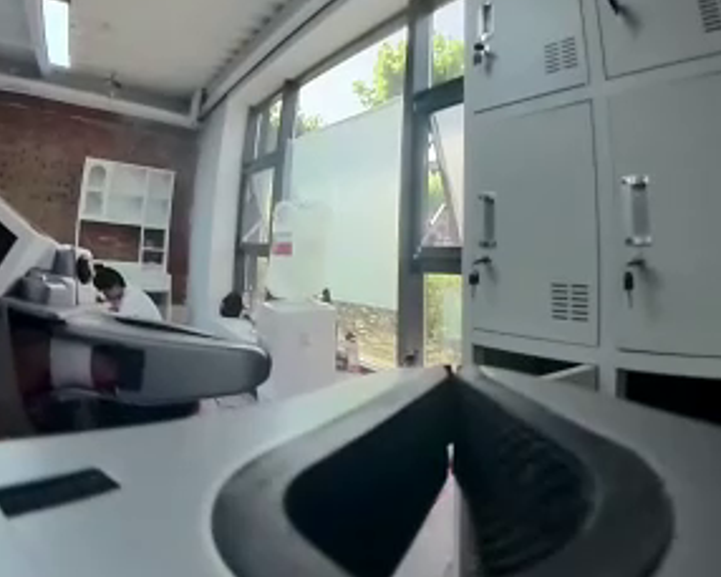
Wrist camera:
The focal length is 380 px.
The surface at column 623, row 233 appears at a camera distance of 49 centimetres.
The surface at column 321, row 112 is at a depth of 281 centimetres.
As for the surface at column 623, row 91 and the surface at column 349, row 313, the farther away is the surface at column 349, row 313.
